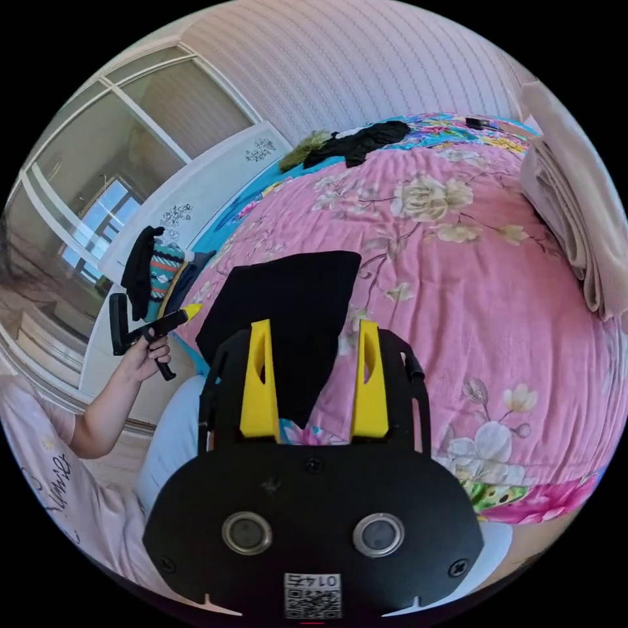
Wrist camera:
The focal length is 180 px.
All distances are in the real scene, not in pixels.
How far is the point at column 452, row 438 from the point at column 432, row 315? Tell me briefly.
Roughly 11.2 centimeters.
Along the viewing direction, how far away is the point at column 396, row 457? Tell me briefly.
Close to 4.4 centimeters.
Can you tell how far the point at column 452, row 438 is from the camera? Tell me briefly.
10.1 centimeters.
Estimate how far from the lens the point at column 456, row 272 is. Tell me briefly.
Depth: 15.8 centimeters.
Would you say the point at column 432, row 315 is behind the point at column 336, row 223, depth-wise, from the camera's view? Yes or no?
no
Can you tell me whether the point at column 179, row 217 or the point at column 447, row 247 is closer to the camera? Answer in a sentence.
The point at column 447, row 247 is closer to the camera.
